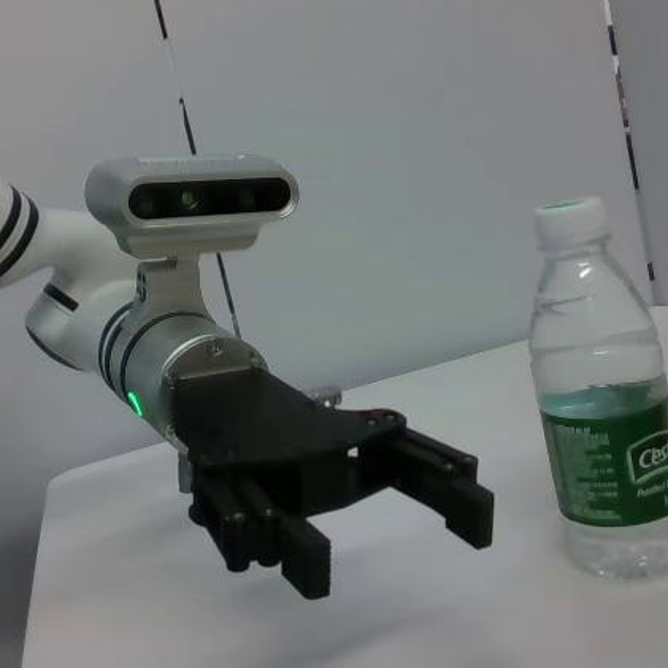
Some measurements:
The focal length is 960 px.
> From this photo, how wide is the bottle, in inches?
2.3 inches
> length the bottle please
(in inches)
7.0 inches
